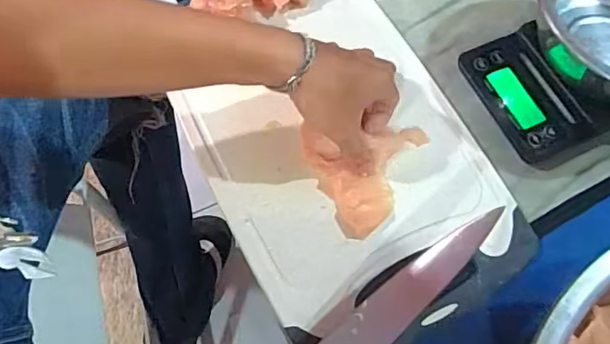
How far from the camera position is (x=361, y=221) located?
44.1cm

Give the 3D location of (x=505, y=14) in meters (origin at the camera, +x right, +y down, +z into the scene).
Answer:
(0.209, -0.165, 0.544)

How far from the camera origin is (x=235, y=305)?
0.925 m

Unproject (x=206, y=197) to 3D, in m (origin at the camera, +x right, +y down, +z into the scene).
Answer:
(-0.183, 0.047, 0.952)

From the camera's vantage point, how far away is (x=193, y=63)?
0.348 meters

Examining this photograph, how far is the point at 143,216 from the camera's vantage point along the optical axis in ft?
2.246

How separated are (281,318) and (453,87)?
27.7cm

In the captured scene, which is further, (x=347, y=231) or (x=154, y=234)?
(x=154, y=234)

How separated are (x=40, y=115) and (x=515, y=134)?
1.456ft

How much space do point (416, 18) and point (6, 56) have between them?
39.5 cm

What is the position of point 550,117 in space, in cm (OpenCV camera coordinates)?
(23.1, -5.1, 49.2)

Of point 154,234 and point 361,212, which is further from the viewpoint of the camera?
point 154,234

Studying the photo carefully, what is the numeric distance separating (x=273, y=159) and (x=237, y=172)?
3.4 centimetres

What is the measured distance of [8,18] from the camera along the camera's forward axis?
0.943ft

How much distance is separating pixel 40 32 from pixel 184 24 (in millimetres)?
87

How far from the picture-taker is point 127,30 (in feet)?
1.060

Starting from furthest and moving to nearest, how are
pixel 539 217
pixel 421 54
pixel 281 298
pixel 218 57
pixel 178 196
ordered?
pixel 178 196 > pixel 421 54 > pixel 539 217 > pixel 281 298 > pixel 218 57

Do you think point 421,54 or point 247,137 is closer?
point 247,137

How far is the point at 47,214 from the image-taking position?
45.1cm

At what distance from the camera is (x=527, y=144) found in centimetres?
48.6

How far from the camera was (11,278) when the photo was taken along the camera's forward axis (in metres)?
0.416

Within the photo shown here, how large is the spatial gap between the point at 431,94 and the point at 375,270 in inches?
7.32

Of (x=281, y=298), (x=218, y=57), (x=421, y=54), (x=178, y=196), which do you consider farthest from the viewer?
(x=178, y=196)
